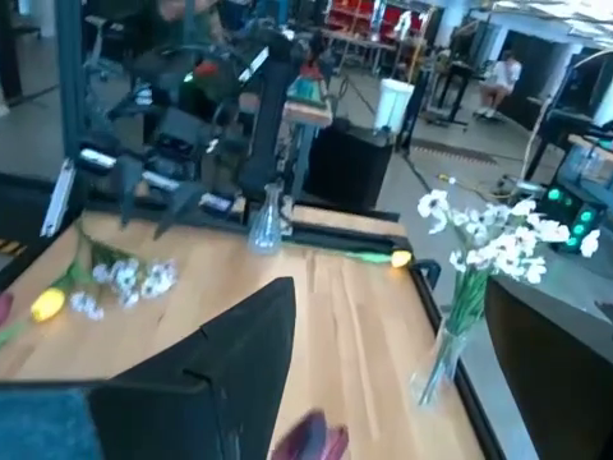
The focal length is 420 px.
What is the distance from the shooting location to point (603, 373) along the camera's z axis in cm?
6.0

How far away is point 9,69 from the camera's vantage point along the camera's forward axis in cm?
367.4

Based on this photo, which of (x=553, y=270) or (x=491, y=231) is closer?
(x=491, y=231)

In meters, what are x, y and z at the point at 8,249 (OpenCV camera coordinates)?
(-1.491, 0.100, 2.210)

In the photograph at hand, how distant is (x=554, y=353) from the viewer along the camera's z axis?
2.84 inches

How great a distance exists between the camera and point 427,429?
1.891 feet

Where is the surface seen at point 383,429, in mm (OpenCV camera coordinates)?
(108, 278, 565)

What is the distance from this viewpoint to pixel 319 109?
2.195m

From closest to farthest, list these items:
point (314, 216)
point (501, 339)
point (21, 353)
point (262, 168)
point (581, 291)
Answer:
point (501, 339), point (21, 353), point (262, 168), point (314, 216), point (581, 291)

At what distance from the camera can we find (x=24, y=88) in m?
3.963

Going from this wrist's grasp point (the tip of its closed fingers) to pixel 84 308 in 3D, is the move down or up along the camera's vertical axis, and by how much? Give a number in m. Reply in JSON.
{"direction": "down", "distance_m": 0.102}

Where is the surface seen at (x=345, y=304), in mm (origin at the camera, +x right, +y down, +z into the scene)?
(77, 144, 794)

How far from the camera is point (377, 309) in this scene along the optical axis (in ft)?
2.613

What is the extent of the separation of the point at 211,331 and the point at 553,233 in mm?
503

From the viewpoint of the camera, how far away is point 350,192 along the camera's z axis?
300.3 centimetres

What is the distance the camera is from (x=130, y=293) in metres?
0.705

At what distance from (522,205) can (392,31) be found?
511.3cm

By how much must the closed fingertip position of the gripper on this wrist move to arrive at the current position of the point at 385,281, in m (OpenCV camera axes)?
(0.151, 0.094, 0.778)

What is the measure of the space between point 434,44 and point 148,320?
5151mm

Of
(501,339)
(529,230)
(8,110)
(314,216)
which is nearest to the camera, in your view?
(501,339)

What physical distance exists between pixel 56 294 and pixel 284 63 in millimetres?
543

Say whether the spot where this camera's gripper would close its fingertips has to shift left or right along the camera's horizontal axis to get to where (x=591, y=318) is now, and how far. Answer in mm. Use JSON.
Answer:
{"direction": "right", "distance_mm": 33}

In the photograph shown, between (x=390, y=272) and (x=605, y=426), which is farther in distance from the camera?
(x=390, y=272)

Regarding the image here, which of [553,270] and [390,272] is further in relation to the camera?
[553,270]

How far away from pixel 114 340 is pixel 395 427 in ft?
1.383

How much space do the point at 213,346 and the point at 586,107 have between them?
4228 mm

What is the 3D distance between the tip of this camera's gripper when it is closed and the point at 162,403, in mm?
72
